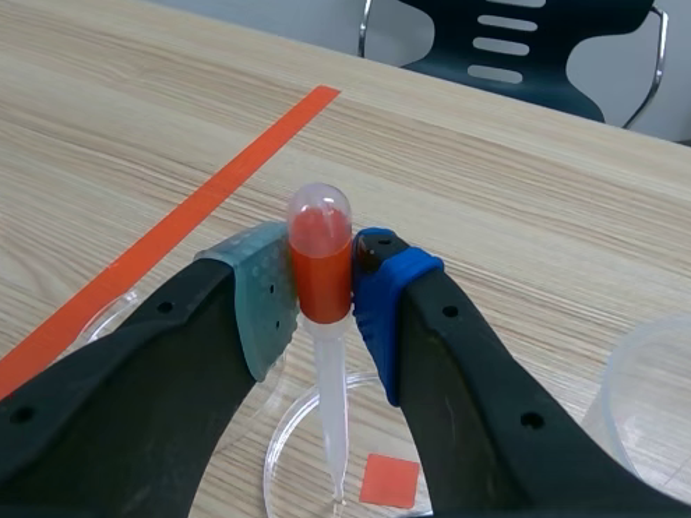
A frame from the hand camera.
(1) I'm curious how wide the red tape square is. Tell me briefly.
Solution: Width-wise, the red tape square comes in at 0.021 metres.
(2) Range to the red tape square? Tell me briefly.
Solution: The red tape square lies at roughly 0.214 metres from the camera.
